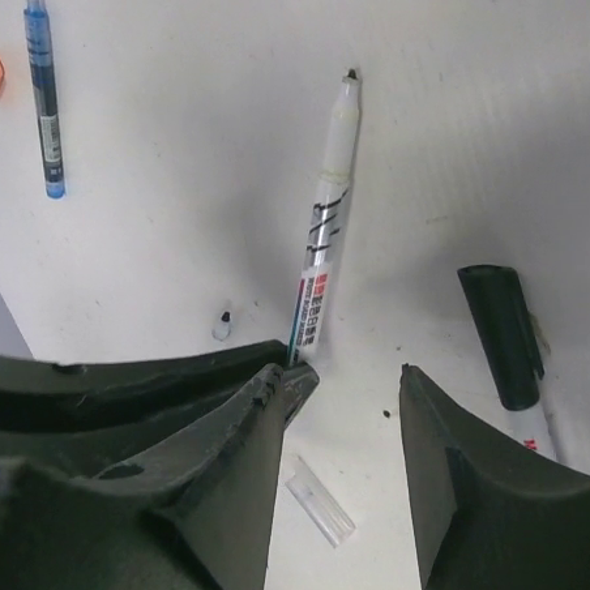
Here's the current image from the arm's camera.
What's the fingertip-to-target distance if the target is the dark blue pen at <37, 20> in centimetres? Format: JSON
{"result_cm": 23.7}

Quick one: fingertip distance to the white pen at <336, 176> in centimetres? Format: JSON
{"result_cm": 6.4}

